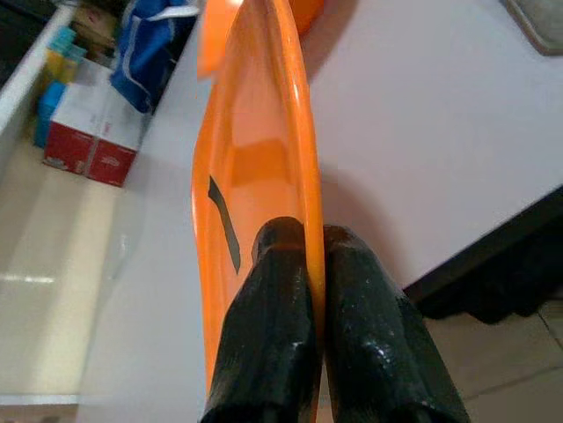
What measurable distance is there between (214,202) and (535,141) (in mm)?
176

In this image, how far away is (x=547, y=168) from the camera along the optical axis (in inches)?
3.85

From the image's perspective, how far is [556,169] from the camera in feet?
0.315

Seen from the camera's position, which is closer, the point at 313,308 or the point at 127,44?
the point at 313,308

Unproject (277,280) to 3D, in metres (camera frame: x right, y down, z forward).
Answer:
(-0.001, 0.013, 0.064)

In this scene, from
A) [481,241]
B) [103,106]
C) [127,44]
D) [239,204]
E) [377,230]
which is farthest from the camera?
[103,106]

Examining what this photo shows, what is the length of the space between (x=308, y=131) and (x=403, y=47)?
0.112m

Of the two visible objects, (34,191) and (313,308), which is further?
(34,191)

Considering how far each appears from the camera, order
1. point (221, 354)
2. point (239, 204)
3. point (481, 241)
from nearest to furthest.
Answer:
point (221, 354) < point (481, 241) < point (239, 204)

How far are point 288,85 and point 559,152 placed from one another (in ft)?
0.255

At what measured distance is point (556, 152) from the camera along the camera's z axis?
96mm

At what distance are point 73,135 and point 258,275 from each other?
97.7 cm

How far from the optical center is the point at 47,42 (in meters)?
0.928

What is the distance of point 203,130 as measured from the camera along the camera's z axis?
23.8 cm

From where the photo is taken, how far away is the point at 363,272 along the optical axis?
66 mm

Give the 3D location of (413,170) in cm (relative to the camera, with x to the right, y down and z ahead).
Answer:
(5.1, -1.4, 13.5)

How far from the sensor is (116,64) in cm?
84.1

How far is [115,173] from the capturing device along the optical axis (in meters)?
0.971

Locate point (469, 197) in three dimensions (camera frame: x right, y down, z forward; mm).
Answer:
(61, -3, 115)

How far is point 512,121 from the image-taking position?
0.354 feet

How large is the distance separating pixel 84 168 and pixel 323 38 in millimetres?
917
